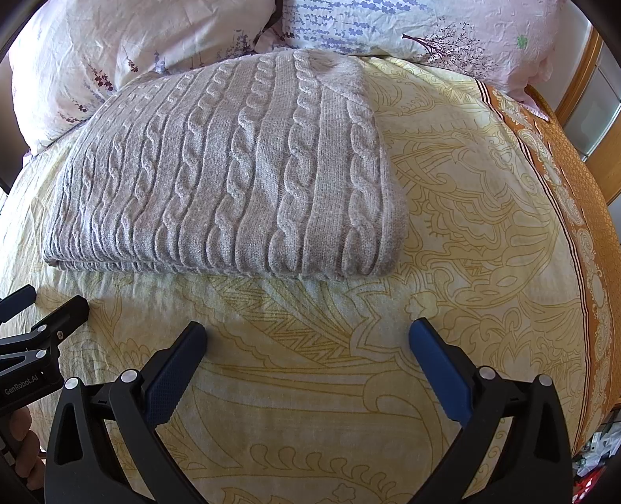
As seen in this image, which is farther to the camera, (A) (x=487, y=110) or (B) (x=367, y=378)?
(A) (x=487, y=110)

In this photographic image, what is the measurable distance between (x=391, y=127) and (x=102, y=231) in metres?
0.211

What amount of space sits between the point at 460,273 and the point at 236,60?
21.6cm

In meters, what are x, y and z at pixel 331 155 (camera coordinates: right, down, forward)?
(0.009, -0.042, 0.099)

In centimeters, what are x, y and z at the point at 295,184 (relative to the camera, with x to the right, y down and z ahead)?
(-0.6, -2.7, 9.6)

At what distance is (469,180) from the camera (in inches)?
5.98

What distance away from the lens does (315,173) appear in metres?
0.097

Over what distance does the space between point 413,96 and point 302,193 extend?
0.677 feet

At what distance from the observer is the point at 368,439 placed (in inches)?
3.33

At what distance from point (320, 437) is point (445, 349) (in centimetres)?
6.6

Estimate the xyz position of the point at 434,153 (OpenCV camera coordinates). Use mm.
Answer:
(97, -77, 161)

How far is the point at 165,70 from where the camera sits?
200mm

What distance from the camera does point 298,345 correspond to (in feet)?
0.342

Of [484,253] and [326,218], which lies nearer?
[326,218]

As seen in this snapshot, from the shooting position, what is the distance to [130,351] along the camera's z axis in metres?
0.097

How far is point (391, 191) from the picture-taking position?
0.296 ft

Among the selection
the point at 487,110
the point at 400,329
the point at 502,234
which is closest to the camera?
the point at 400,329

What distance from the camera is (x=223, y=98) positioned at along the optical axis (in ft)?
0.375

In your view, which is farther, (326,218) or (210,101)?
(210,101)

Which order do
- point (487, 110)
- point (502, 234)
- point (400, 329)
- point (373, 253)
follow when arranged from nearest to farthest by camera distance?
point (373, 253)
point (400, 329)
point (502, 234)
point (487, 110)

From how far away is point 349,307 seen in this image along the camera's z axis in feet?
0.368

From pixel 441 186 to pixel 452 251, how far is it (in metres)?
0.050

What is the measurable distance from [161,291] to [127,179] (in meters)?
0.065
